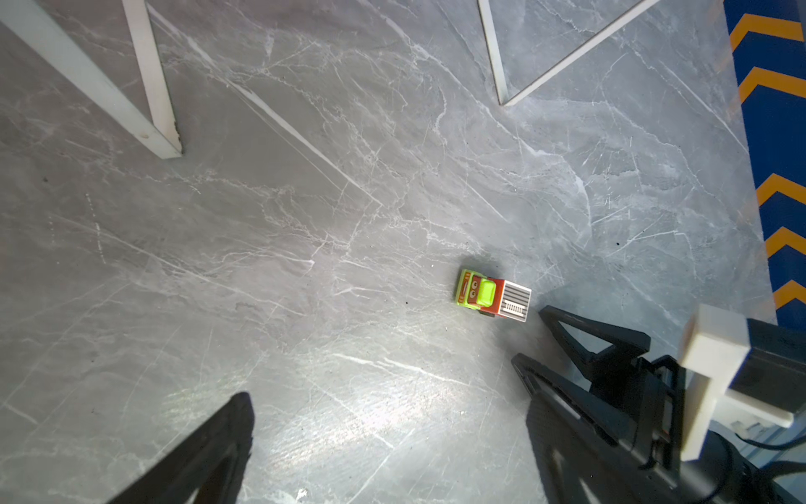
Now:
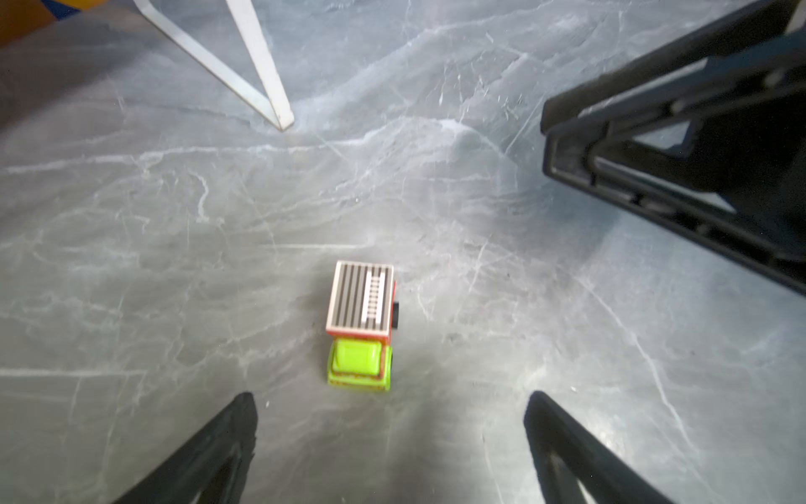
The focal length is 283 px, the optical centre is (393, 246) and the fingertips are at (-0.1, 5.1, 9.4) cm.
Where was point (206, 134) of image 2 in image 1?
[458, 64]
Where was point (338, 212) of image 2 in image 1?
[504, 190]
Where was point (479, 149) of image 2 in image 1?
[582, 210]
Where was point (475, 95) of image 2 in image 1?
[601, 175]
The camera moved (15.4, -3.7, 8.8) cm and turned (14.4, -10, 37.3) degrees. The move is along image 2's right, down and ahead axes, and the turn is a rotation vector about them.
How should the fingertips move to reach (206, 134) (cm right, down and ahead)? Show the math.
Same point in image 1: (458, 64)
Lens distortion: small
Without the rotation = (458, 64) rotated by (-14.4, 10, -37.3) degrees = (405, 130)
Disparity in x = 405 - 206 = 199 px
Pixels from centre = 405 - 393 = 12 px
Depth = (focal length · move right - pixels from centre · move ahead) / disparity = (283 · 15.4 - 12 · 8.8) / 199 = (4358.2 - 105.6) / 199 = 4252.6 / 199 = 21.4 cm
Right of the camera ≈ -14.1 cm
Down from the camera ≈ -7.9 cm
Offset = (right, down, depth) - fingertips = (-14.1, -7.9, 21.4) - (-0.1, 5.1, 9.4) = (-14.0, -13.0, 12.0) cm
Between the fingers? no
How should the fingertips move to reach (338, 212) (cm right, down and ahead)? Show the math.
Same point in image 1: (504, 190)
Lens distortion: small
Without the rotation = (504, 190) rotated by (-14.4, 10, -37.3) degrees = (518, 183)
Disparity in x = 518 - 338 = 180 px
Pixels from centre = 518 - 393 = 125 px
Depth = (focal length · move right - pixels from centre · move ahead) / disparity = (283 · 15.4 - 125 · 8.8) / 180 = (4358.2 - 1100) / 180 = 3258.2 / 180 = 18.1 cm
Right of the camera ≈ -3.5 cm
Down from the camera ≈ -2.0 cm
Offset = (right, down, depth) - fingertips = (-3.5, -2.0, 18.1) - (-0.1, 5.1, 9.4) = (-3.4, -7.1, 8.7) cm
Between the fingers? no
